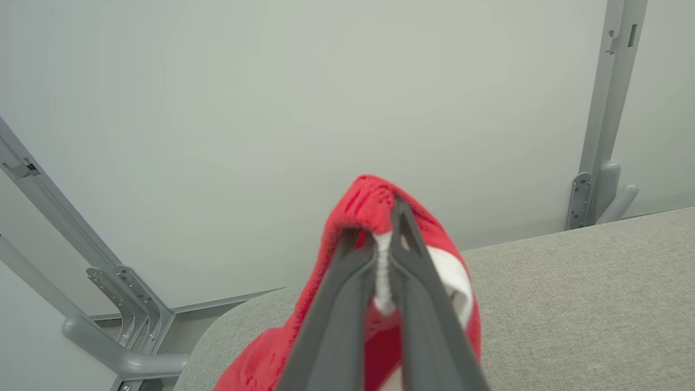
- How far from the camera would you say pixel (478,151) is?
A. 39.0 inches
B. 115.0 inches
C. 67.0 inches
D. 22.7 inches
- D.
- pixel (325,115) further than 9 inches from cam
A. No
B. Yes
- B.
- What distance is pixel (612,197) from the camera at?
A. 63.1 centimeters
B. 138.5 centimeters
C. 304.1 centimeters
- A.
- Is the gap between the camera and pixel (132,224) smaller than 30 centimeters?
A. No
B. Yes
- A.
